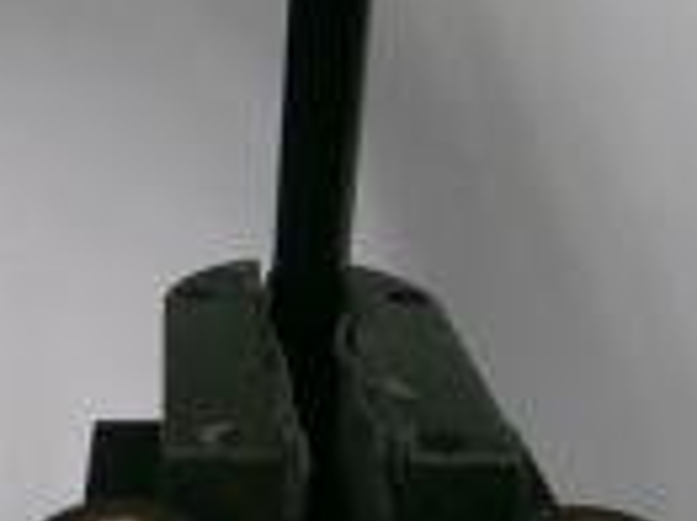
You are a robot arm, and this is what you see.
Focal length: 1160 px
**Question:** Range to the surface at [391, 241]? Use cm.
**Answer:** I'd estimate 21 centimeters.

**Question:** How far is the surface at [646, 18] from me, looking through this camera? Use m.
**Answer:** The surface at [646, 18] sits about 0.25 meters away.

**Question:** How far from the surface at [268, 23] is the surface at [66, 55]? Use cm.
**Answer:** It comes to 4 centimeters.

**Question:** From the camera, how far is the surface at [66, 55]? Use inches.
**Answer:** About 9 inches from the camera.

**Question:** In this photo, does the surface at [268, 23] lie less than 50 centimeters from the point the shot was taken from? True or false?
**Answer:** true

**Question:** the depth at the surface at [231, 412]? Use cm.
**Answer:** Estimated at 8 centimeters.

